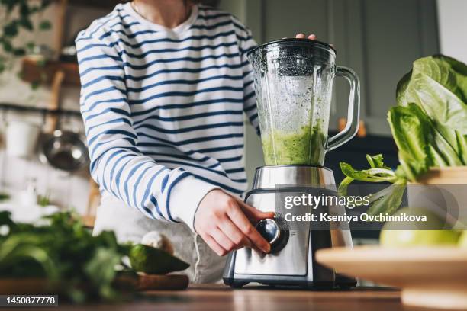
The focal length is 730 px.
Please tell me the depth of the blender as seen from the camera. -> About 1125mm.
How far is the blender lid seen at (295, 41) located from the surface at (459, 16)? -> About 1574mm.
For this image, determine the depth of the blender lid. -> About 1137mm.
what's the real distance the blender seen at (294, 160) to the frying pan seen at (64, 150) -> About 1738mm.
What depth does the camera see the frying pan at? -> About 2707mm.
Who's farther from the camera here, the stainless steel blender base or the green apple seen at (418, 233)? -> The stainless steel blender base.
From the camera's point of view, how much farther is the surface at (459, 16) than the surface at (317, 110)? -> About 1328mm.
